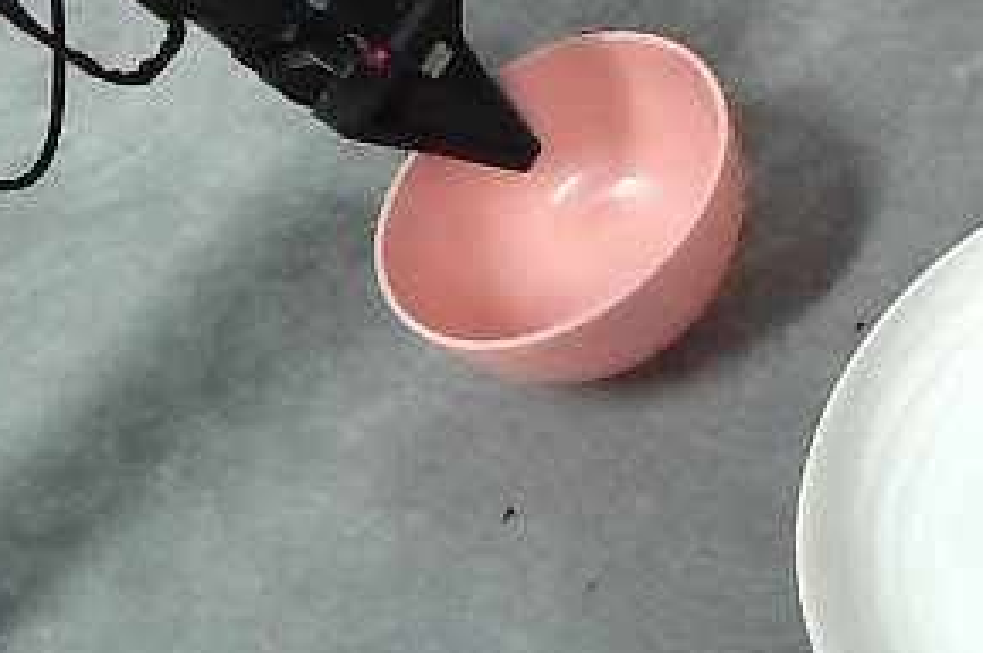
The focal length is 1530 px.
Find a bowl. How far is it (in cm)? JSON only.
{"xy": [559, 270], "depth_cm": 51.6}
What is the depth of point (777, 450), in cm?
44.4
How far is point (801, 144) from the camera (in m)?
0.504
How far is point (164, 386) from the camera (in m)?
0.581
